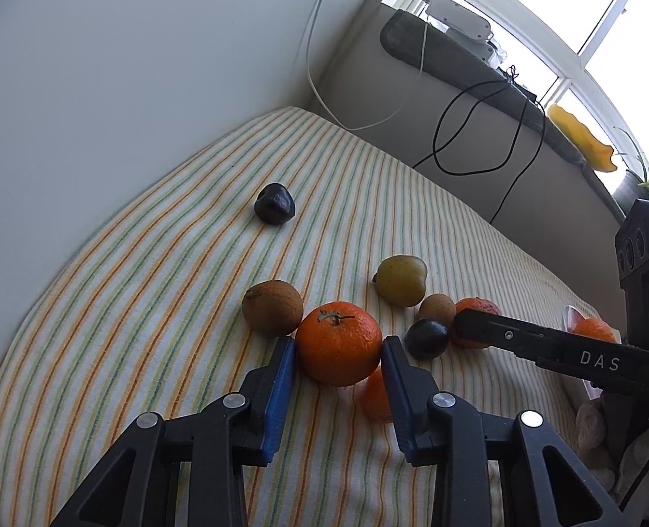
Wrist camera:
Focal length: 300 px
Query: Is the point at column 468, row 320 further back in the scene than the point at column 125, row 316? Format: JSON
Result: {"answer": true}
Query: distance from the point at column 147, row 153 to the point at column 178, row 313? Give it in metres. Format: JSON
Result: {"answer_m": 0.094}
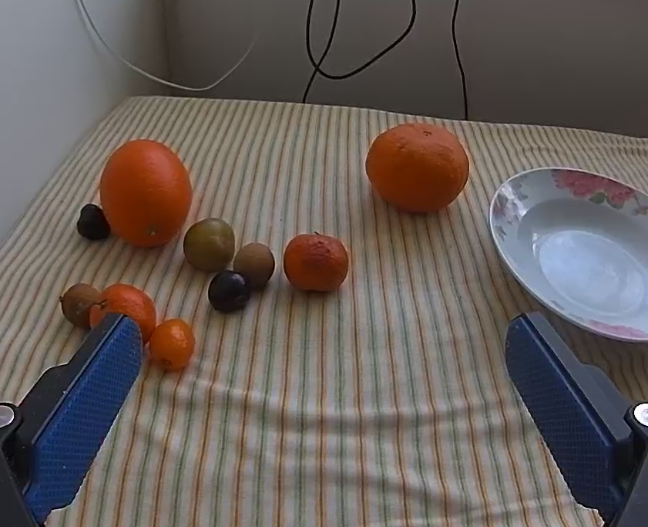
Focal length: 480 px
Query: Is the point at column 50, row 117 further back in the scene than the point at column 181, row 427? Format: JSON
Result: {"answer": true}
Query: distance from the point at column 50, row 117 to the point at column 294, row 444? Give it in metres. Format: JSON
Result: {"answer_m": 0.325}
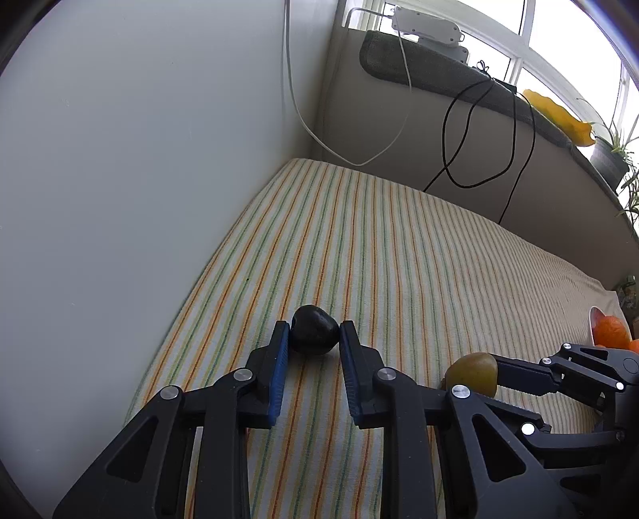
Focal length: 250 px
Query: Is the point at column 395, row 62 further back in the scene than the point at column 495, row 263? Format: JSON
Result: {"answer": true}
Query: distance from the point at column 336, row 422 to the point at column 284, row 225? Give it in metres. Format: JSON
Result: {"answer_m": 0.139}
